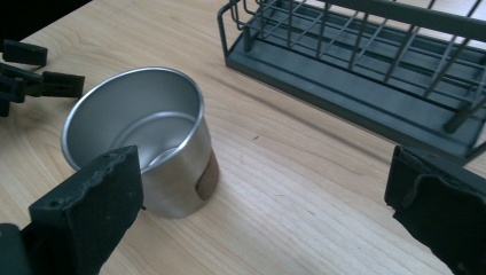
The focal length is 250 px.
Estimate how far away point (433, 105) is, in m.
0.193
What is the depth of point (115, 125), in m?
0.172
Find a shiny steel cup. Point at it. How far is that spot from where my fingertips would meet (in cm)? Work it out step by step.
Where the fingertips would meet: at (262, 156), depth ≈ 11.2 cm
Shiny steel cup: at (140, 110), depth ≈ 18.0 cm
Ahead = object depth − fingertip depth = 18.0 − 11.2 = 6.8 cm
Right of the fingertips ≈ -8.2 cm
Down from the fingertips ≈ -2.8 cm
Straight-line distance = √(ahead² + right² + down²) = √(6.8² + (-8.2)² + (-2.8)²) = 11.0 cm
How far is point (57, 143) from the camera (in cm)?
24.0
